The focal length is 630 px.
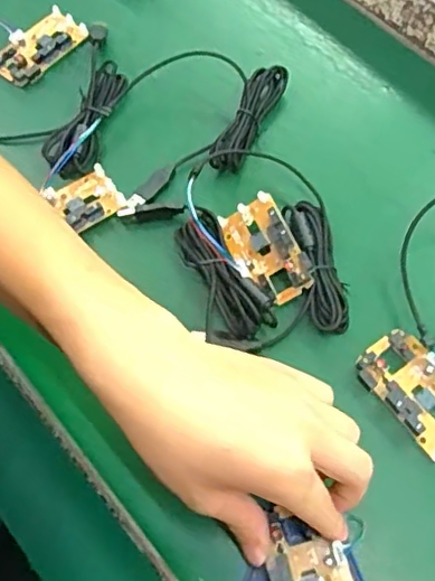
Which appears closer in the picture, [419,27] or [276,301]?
[276,301]

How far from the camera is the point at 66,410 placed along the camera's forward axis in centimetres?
41.6

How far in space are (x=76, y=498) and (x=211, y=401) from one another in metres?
0.14

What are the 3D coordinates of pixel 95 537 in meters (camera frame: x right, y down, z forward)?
(-0.072, 0.147, 0.381)

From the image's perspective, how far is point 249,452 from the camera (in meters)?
0.30

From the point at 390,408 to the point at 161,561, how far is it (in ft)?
0.55

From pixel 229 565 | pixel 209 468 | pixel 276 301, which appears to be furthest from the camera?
pixel 276 301

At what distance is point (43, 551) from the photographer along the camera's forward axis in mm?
377

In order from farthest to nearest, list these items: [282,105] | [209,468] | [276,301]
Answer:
[282,105], [276,301], [209,468]

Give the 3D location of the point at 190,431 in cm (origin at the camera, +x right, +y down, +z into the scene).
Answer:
(-1.3, 6.7, 30.2)

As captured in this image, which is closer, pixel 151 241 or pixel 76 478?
pixel 76 478

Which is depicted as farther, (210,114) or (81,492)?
(210,114)

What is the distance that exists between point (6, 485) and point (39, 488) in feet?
0.07

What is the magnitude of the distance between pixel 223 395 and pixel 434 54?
37.7cm

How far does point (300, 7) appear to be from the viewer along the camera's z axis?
1.843 ft

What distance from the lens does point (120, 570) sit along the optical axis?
0.37 m

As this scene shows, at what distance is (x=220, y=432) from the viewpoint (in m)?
0.30

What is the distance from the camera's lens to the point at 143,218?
461 mm

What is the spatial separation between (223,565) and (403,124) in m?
0.35

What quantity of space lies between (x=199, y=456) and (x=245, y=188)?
0.765 ft

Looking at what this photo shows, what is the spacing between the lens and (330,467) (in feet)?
1.05

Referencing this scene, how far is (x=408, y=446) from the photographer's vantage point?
1.288ft

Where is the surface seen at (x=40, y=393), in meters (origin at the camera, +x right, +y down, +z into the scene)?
(-0.116, 0.068, 0.423)
